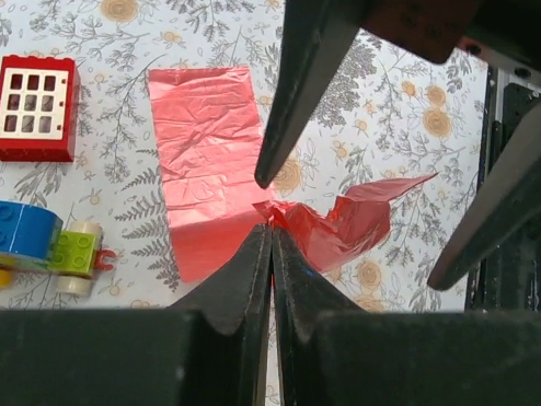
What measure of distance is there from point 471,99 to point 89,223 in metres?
0.488

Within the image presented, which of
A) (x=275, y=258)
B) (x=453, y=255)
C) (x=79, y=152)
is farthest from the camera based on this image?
(x=79, y=152)

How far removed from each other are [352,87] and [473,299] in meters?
0.282

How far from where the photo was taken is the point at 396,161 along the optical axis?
50.2 centimetres

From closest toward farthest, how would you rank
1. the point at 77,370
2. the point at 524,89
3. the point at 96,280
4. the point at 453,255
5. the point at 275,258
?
the point at 77,370, the point at 275,258, the point at 453,255, the point at 96,280, the point at 524,89

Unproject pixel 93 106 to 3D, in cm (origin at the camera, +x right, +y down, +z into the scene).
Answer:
(-18.2, -9.9, 43.8)

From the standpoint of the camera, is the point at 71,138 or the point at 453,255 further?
the point at 71,138

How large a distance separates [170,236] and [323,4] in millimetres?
325

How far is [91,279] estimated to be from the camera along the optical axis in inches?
15.03

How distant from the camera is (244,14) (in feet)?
1.694

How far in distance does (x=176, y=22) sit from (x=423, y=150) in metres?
0.330

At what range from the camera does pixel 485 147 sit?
53.8 cm

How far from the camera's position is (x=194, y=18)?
499 mm

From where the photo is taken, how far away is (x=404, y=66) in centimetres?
54.9

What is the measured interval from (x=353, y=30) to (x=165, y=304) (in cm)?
31.2

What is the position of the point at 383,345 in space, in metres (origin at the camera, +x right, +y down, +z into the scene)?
(0.009, 0.011, 0.032)

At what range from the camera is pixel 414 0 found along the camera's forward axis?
5.74 inches

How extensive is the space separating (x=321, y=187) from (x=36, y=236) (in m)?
0.283

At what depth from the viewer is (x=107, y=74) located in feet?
1.484

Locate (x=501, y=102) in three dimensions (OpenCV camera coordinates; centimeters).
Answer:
(31.3, -13.7, 57.0)

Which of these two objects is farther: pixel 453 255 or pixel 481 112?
pixel 481 112

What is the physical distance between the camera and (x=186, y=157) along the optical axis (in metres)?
0.444

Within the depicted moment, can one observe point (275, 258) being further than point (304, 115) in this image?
No
